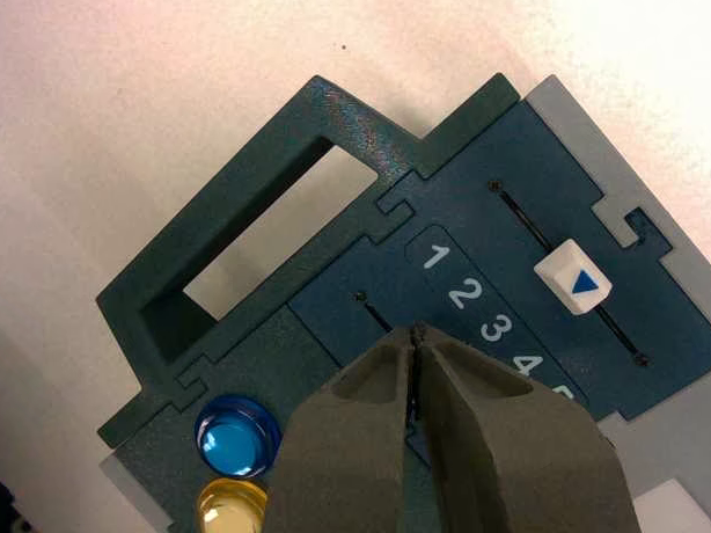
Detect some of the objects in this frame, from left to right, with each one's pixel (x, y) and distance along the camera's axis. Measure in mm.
blue push button: [235, 436], 174 mm
blue push button: [584, 283], 136 mm

